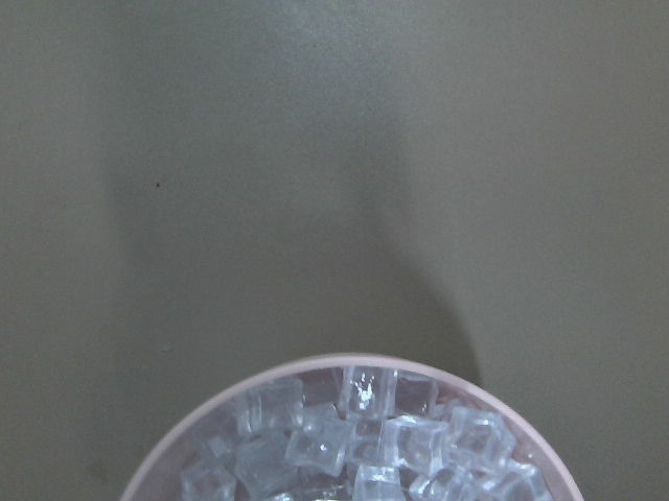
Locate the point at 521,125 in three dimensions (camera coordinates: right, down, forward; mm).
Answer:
(108, -72, 281)

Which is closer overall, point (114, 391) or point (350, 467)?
point (350, 467)

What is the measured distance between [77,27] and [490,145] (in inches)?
9.66

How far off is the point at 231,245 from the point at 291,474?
0.417 feet

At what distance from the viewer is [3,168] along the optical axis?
0.276 m

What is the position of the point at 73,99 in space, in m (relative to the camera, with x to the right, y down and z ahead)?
(-0.149, -0.085, 0.275)

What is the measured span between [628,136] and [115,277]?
31.0cm

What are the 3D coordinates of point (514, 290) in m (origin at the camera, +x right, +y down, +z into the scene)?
(0.106, 0.025, 0.285)

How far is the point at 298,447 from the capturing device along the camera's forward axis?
22.2 cm

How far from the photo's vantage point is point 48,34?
0.895 feet

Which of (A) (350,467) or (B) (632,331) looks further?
(B) (632,331)

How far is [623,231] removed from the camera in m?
0.285

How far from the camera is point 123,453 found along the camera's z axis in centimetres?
28.5

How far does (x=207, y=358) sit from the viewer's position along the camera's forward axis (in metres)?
0.283

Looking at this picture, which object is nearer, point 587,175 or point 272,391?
point 272,391

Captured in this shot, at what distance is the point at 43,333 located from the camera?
0.281m

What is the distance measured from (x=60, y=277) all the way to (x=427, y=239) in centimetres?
21.4

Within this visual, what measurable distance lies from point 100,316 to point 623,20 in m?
0.349

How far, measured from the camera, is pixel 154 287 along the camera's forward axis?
0.281 meters

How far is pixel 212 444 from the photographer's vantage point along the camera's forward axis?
21.8cm

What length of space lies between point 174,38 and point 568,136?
23.4 cm
